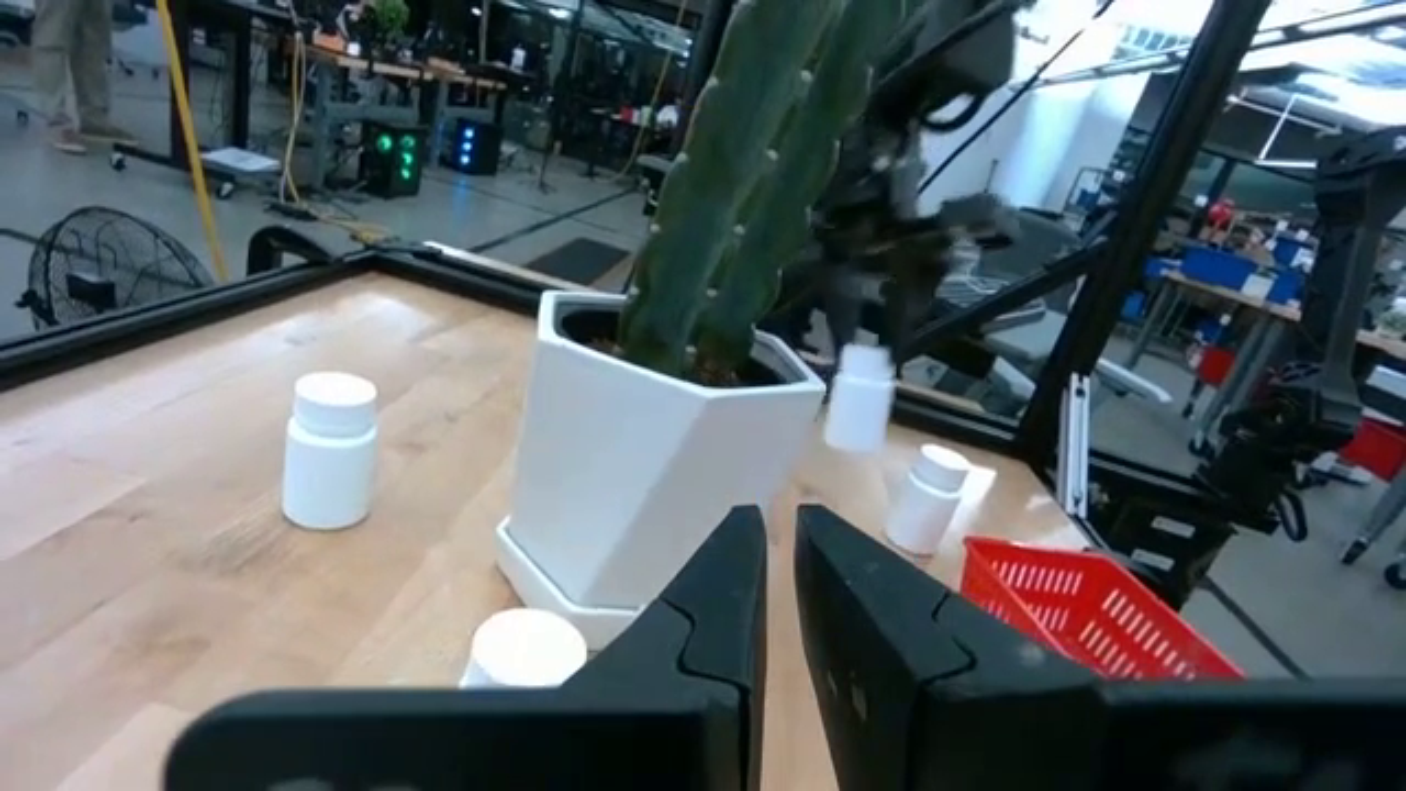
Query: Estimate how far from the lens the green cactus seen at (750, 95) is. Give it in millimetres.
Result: The depth is 276 millimetres.
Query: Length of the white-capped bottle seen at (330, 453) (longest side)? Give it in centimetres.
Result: 7.9 centimetres, roughly.
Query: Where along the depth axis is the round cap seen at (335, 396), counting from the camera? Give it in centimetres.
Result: Roughly 33.7 centimetres.
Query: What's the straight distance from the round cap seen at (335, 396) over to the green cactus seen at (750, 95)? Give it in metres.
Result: The distance is about 0.235 metres.
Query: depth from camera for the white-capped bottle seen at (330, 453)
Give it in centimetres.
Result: About 33.8 centimetres from the camera.
